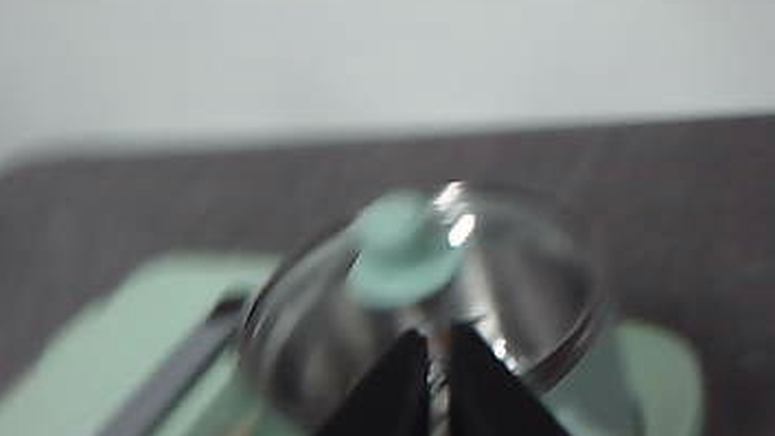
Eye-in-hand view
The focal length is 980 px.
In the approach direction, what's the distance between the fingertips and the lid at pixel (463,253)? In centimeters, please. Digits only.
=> 25.8
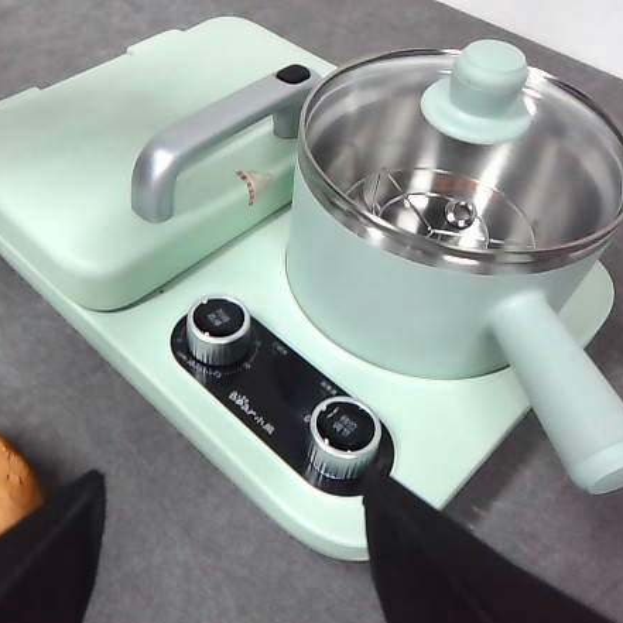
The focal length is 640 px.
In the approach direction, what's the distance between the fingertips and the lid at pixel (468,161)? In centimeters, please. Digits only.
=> 24.1
